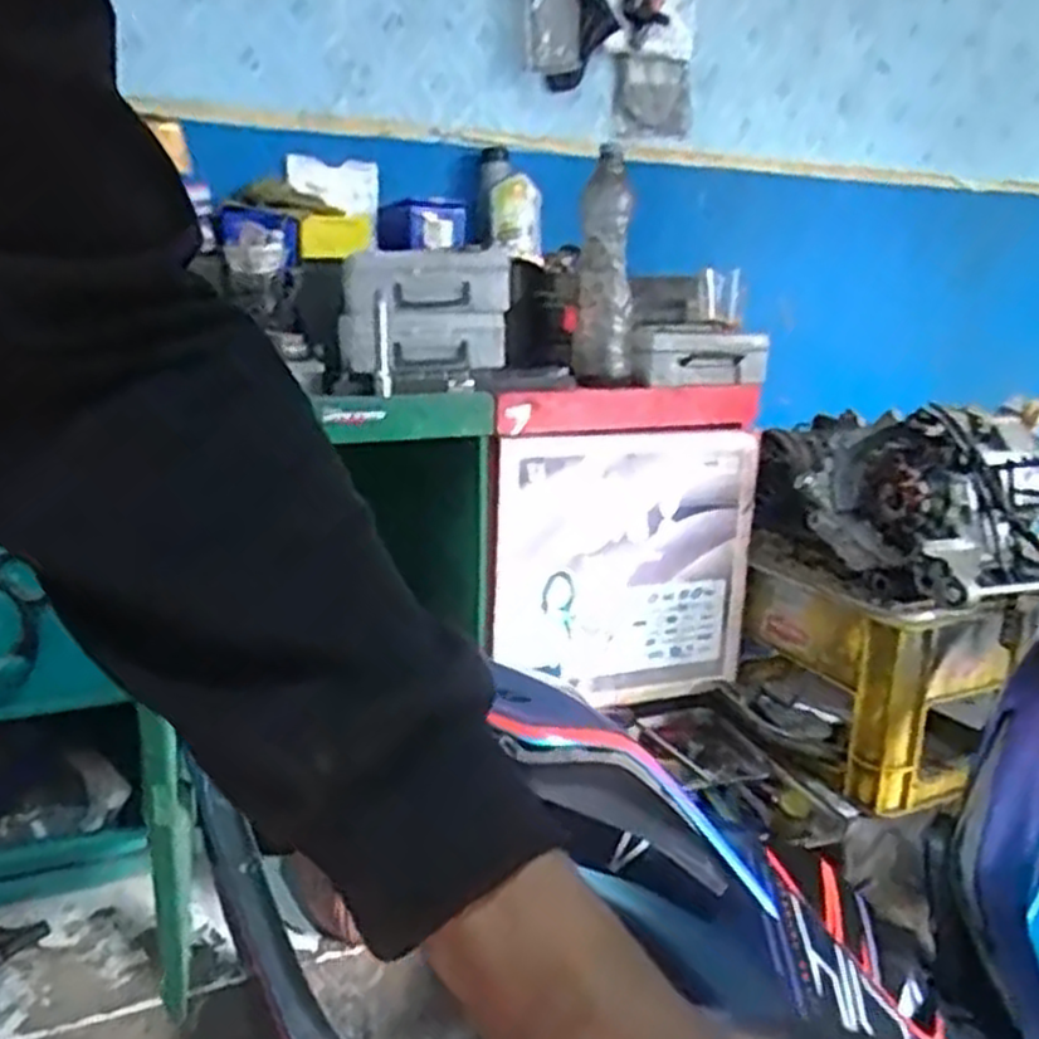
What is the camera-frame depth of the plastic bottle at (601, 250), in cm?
119.4
